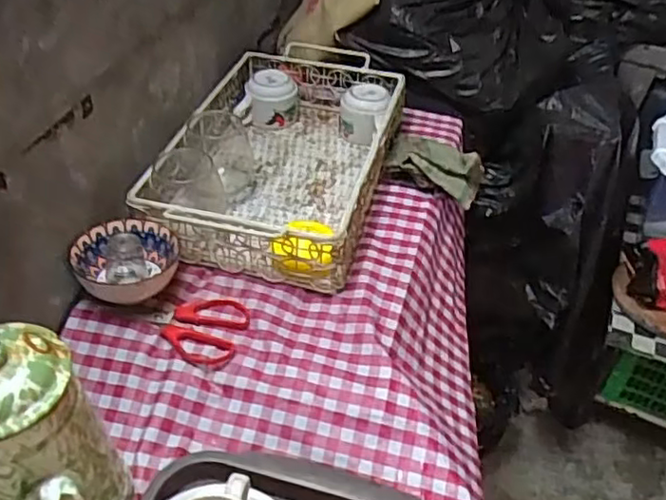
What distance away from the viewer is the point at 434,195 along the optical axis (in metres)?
0.843

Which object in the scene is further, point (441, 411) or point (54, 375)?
point (441, 411)

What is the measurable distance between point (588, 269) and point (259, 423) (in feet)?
2.427

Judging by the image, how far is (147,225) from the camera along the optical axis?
2.289ft

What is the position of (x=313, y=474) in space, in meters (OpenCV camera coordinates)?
(-0.018, 0.200, 0.577)

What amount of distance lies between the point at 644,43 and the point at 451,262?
2.763 feet

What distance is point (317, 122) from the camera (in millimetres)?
956

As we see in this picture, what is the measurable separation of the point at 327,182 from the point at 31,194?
1.248ft

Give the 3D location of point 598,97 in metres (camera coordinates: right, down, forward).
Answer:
(0.437, -0.252, 1.077)

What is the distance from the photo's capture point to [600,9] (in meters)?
1.368

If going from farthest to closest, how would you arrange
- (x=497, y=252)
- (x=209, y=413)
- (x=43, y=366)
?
(x=497, y=252) > (x=209, y=413) > (x=43, y=366)

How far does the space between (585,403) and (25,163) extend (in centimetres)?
126.9

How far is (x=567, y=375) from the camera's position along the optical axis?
139.1cm

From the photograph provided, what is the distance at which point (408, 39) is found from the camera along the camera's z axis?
3.171ft

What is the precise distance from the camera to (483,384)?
1345 mm

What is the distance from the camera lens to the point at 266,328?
67.0 cm

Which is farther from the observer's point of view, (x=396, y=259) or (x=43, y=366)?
(x=396, y=259)

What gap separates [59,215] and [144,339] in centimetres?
14.9

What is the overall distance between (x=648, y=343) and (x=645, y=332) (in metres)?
0.027

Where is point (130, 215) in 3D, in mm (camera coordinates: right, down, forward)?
(-219, -37, 692)

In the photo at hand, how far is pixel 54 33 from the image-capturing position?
0.555 meters

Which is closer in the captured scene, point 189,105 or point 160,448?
point 160,448

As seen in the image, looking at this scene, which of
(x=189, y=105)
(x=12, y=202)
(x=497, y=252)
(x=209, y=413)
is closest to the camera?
(x=12, y=202)
